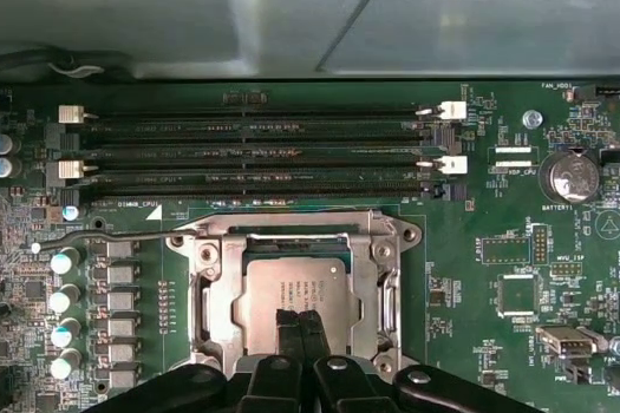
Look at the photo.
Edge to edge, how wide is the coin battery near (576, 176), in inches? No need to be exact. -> ~1 inch.
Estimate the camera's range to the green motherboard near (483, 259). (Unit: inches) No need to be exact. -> ~8 inches.
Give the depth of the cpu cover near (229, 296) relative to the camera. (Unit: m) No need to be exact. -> ~0.18 meters.
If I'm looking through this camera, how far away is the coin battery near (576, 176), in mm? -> ~186 millimeters.
